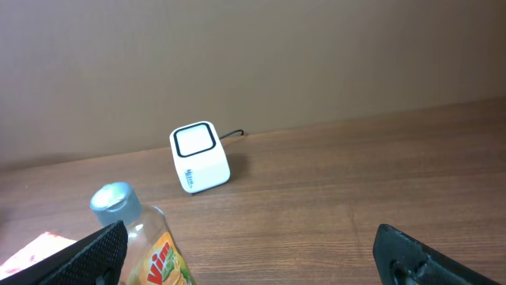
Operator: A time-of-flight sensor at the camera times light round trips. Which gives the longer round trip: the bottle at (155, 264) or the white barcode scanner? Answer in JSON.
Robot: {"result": "the white barcode scanner"}
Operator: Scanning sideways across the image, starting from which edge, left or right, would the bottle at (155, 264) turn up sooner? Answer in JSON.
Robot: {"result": "left"}
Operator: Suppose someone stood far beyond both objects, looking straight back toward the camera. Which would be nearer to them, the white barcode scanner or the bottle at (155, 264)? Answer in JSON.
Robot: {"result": "the white barcode scanner"}
